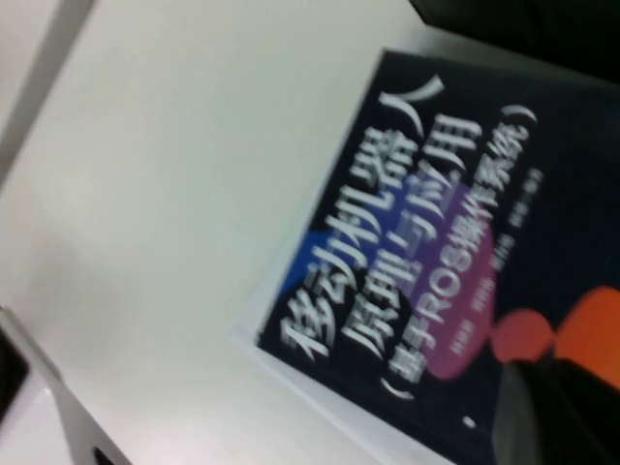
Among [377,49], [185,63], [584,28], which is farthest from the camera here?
[185,63]

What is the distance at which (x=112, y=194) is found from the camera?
47.5cm

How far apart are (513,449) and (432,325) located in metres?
0.168

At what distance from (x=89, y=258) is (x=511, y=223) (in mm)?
342

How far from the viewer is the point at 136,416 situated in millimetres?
426

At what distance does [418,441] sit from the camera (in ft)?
0.881

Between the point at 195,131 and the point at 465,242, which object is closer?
the point at 465,242

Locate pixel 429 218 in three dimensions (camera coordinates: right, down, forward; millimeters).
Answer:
(60, -14, 286)

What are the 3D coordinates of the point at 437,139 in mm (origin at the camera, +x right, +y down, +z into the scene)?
(65, -53, 292)

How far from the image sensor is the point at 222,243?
0.408m

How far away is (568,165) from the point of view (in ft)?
0.844

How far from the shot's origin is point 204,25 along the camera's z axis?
17.65 inches

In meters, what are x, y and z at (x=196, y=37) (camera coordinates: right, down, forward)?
(-0.084, -0.160, 0.452)

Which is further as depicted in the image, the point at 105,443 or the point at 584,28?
the point at 105,443

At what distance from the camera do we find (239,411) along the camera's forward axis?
0.380 meters

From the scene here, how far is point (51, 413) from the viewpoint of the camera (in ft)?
1.556

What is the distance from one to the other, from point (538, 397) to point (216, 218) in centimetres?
33.5

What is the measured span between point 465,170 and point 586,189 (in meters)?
0.054

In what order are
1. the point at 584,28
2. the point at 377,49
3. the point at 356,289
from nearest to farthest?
the point at 584,28
the point at 356,289
the point at 377,49

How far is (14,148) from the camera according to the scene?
56.2 centimetres

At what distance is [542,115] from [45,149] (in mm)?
431

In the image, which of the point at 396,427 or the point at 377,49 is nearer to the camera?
the point at 396,427

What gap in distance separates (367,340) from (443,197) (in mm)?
79
